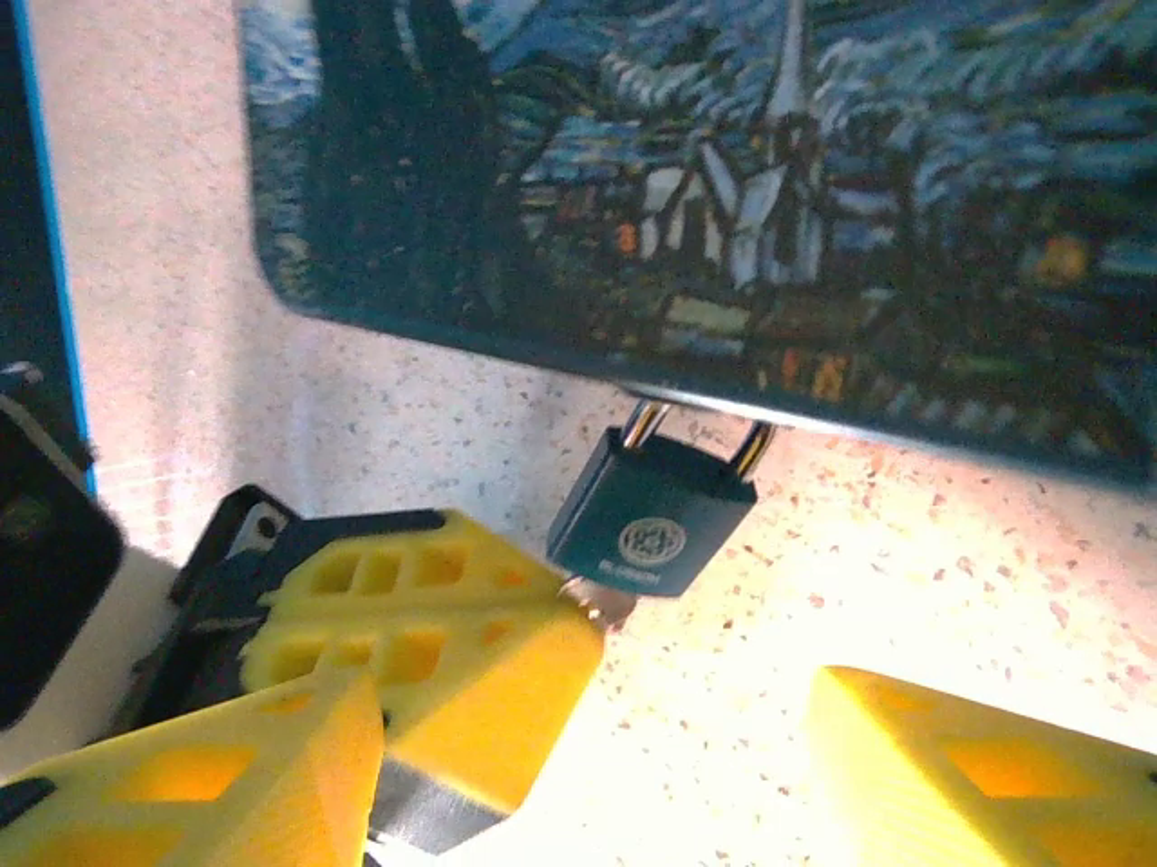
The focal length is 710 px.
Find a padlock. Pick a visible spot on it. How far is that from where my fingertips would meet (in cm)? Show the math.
Where the fingertips would meet: pixel (591, 703), depth ≈ 9.3 cm
Padlock: pixel (657, 504), depth ≈ 10.5 cm
Forward = object depth - fingertip depth = 10.5 - 9.3 = 1.2 cm
Right of the fingertips ≈ 1.0 cm
Down from the fingertips ≈ -2.5 cm
Straight-line distance = √(forward² + right² + down²) = √(1.2² + 1.0² + (-2.5)²) = 2.9 cm
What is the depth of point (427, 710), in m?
0.113
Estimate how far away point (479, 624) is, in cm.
12.4
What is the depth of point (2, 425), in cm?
11.7
